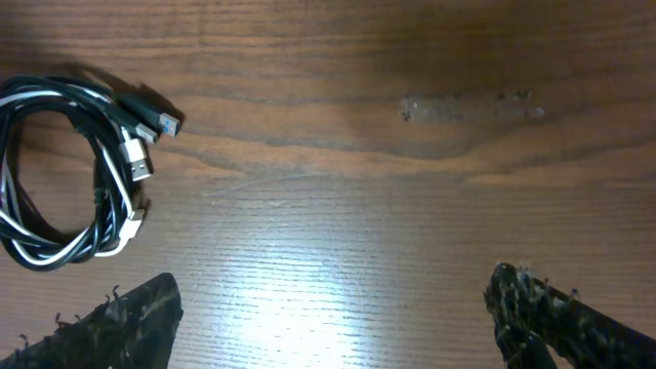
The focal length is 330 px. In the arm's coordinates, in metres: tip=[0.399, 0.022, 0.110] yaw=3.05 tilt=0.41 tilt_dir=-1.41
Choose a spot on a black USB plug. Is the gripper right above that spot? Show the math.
Black USB plug: pixel (158, 119)
Where the gripper would land: (345, 232)
Error right in the picture ≈ -0.120 m
Error up in the picture ≈ 0.070 m
Picture right, in the arm's axes = (cos(yaw), sin(yaw)) = (cos(3.05), sin(3.05)) = (-0.996, 0.091)
Picture up, in the arm's axes = (-sin(yaw), cos(yaw)) = (-0.091, -0.996)
Move = error right × picture right + error up × picture up = -0.120 × (-0.996, 0.091) + 0.070 × (-0.091, -0.996) = (0.113, -0.081) m
Goal = tip + move = (0.399, 0.022) + (0.113, -0.081) = (0.512, -0.059) m
Length of the move = √(0.113² + (-0.081)²) = 0.139 m
Lined up (within 0.02 m)? 0.139 ≥ 0.02, so no
